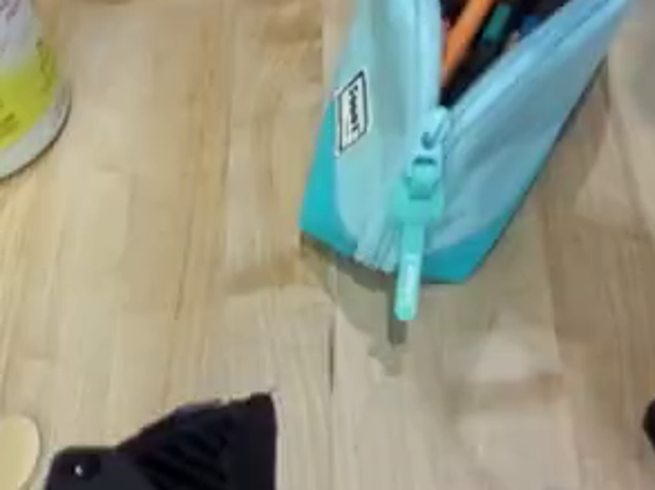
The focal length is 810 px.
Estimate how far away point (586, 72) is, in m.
0.316
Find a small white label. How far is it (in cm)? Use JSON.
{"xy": [354, 101], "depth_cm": 33.3}
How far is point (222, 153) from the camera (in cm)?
38.7
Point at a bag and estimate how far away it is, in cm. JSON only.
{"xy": [423, 166], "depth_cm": 28.2}
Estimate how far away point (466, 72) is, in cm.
34.2
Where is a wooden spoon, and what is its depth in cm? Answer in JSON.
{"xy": [5, 462], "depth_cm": 32.1}
